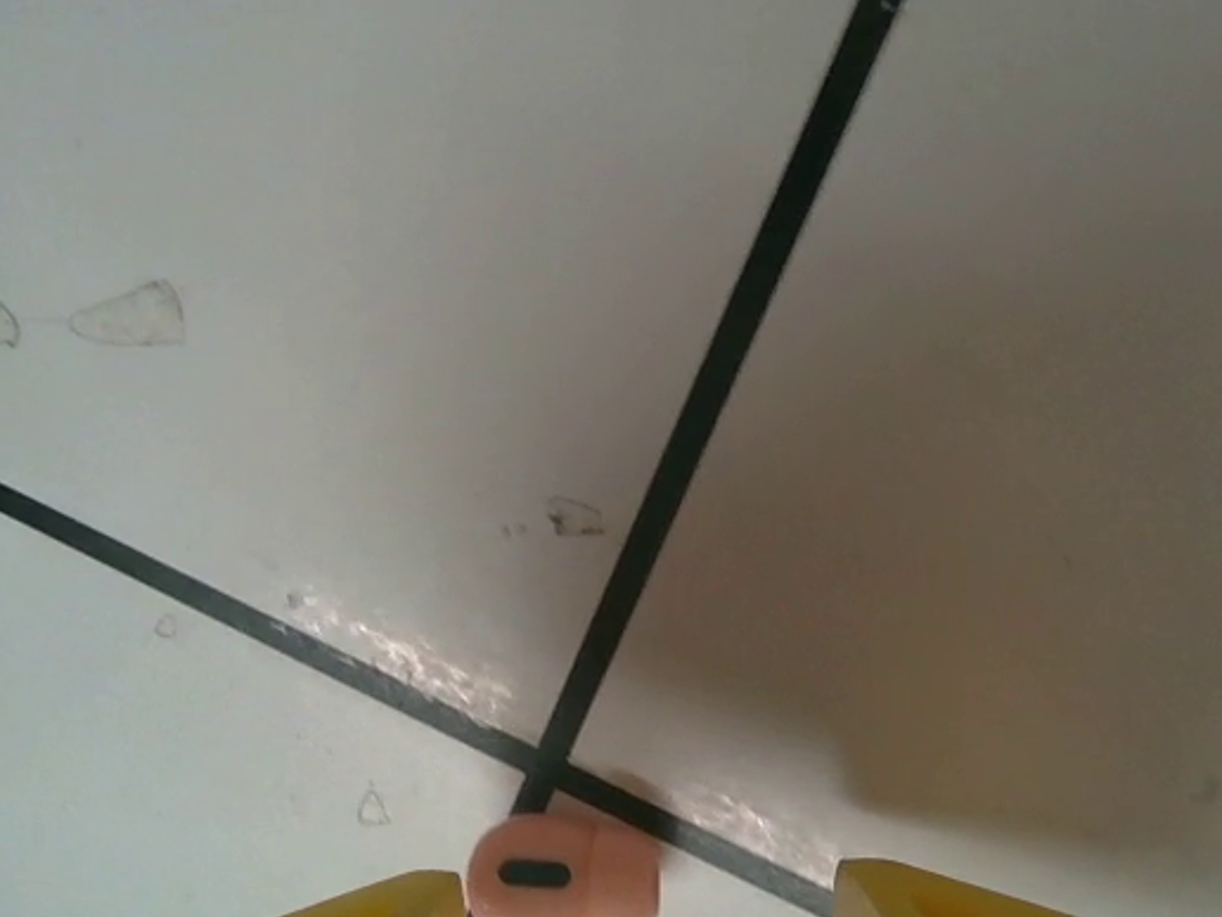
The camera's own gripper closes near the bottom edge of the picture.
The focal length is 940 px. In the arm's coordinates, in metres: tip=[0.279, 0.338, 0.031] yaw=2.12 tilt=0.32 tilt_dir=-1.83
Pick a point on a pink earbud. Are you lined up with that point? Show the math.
Pink earbud: pixel (560, 885)
Where the gripper would land: (677, 827)
Gap right in the image ~ -0.010 m
Gap up in the image ~ -0.002 m
Image right, in the arm's axes = (cos(yaw), sin(yaw)) = (cos(2.12), sin(2.12)) = (-0.522, 0.853)
Image up, in the arm's axes = (-sin(yaw), cos(yaw)) = (-0.853, -0.522)
Move = gap right * image right + gap up * image up = -0.010 * (-0.522, 0.853) + (-0.002) * (-0.853, -0.522) = (0.007, -0.007) m
New position = tip + move = (0.279, 0.338) + (0.007, -0.007) = (0.286, 0.331) m
Length of the move = sqrt(0.007**2 + (-0.007)**2) = 0.010 m
Lined up (within 0.02 m)? 0.010 < 0.02, so yes
